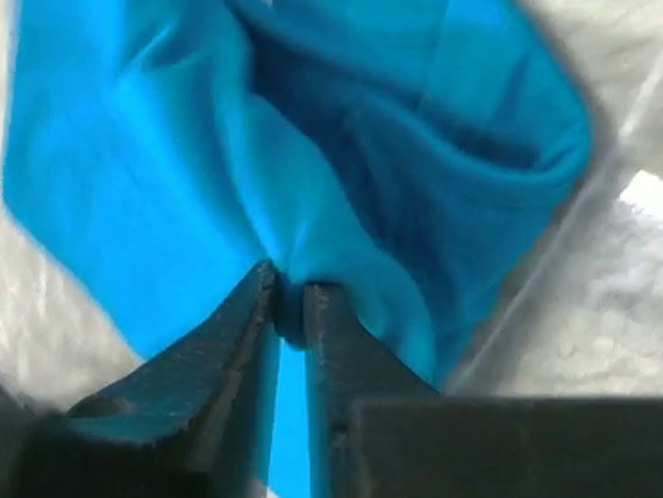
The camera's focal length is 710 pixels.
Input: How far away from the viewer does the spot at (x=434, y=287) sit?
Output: About 7.6 inches.
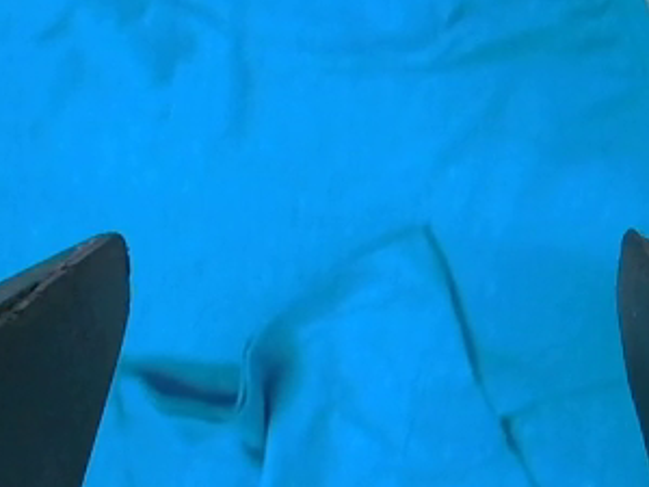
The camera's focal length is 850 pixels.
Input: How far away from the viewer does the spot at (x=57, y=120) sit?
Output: About 13.5 inches.
